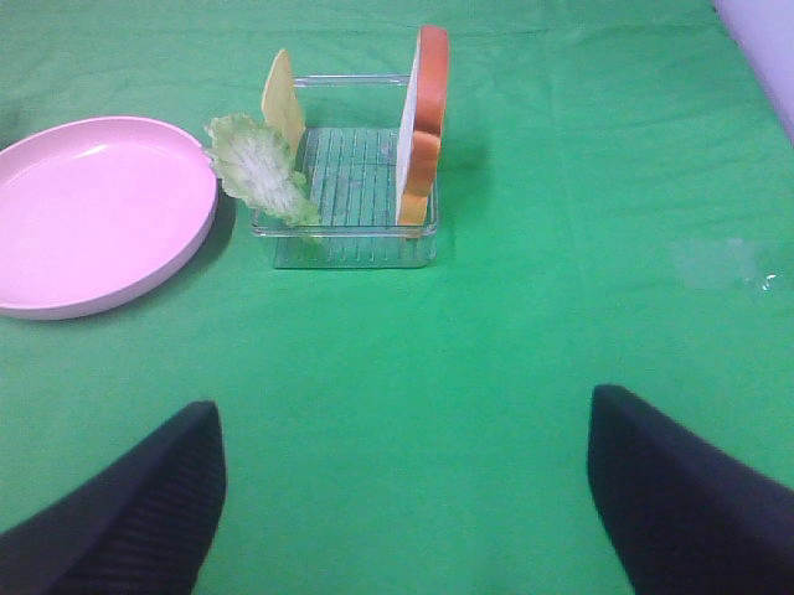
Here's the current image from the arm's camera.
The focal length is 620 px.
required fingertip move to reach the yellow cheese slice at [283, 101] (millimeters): left: 85, up: 24 and forward: 433
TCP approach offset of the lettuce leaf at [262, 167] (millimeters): 351
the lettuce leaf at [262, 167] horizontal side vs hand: left
